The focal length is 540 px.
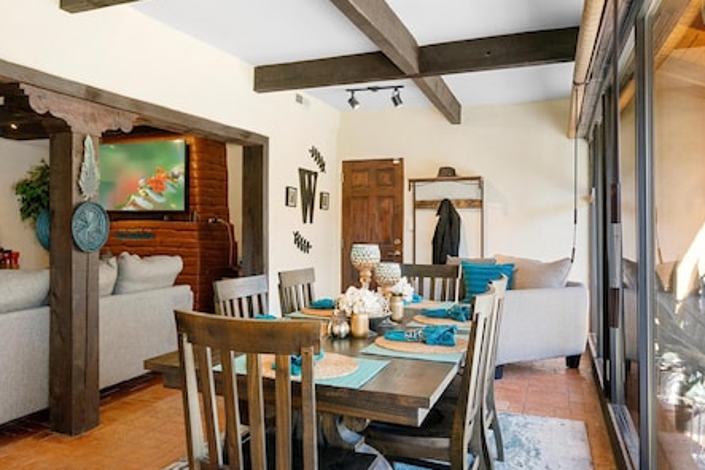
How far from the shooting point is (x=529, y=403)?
3.91 m

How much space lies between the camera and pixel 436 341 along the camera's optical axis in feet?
7.22

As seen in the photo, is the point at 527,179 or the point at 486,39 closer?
the point at 486,39

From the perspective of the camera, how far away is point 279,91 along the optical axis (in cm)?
512

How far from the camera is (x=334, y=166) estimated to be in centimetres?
706

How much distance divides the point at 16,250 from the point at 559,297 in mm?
7219

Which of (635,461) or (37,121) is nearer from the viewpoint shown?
(635,461)

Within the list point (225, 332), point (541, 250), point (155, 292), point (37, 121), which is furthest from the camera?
point (541, 250)

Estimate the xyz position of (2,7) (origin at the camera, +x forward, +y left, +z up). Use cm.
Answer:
(263, 180, 117)

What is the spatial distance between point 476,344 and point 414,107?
17.4 ft

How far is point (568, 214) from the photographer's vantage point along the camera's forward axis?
6.40 meters

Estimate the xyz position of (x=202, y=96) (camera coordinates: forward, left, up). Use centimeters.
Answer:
(422, 120, 110)

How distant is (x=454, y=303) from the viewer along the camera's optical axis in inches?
132

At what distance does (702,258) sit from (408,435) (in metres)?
1.12

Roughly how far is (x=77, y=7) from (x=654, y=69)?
2934mm

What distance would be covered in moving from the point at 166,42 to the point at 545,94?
13.8ft

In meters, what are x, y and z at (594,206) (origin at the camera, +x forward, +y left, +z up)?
(5.67, -2.40, 0.29)

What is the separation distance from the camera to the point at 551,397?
4.07 m

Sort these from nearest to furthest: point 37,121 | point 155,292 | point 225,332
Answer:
point 225,332 < point 37,121 < point 155,292

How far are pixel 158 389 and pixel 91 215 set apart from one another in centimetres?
151

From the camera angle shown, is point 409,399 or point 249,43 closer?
point 409,399

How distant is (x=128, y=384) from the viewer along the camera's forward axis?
410 centimetres

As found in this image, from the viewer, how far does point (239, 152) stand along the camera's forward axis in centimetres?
742
